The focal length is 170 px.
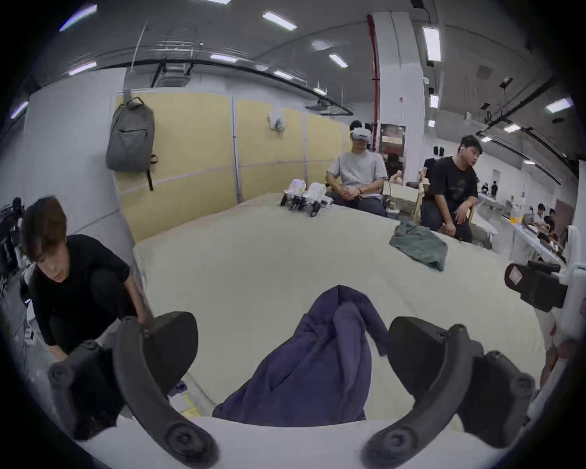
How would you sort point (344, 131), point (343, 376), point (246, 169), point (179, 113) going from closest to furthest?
point (343, 376)
point (179, 113)
point (246, 169)
point (344, 131)

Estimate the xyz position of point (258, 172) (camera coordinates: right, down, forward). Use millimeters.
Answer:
(-337, -610, 1612)

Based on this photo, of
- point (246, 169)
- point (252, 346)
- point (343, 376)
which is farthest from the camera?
point (246, 169)

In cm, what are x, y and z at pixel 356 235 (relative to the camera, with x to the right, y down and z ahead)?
(29.7, 0.5, 77.3)

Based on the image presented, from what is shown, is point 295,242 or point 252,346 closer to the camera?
point 252,346

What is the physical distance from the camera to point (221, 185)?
1.33m

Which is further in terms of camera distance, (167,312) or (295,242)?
(295,242)

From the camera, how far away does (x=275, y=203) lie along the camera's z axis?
119.5cm

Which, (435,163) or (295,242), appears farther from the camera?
(435,163)

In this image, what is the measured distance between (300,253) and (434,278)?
515 millimetres

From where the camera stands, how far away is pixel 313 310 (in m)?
0.37

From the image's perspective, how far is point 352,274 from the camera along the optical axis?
1.737 ft

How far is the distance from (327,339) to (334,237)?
1.680 ft

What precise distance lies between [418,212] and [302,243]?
42.43 inches

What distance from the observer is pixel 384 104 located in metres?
2.77

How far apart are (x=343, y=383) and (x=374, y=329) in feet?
0.51

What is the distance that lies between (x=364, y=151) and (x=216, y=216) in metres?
1.27

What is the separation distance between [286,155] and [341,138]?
148.2cm

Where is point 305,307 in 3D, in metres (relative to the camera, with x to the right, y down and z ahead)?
(0.031, 0.186, 0.420)

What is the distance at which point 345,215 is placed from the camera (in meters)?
1.00

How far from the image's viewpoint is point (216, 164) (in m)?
1.24

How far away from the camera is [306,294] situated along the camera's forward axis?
0.46 meters

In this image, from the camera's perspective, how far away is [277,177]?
5.996 ft
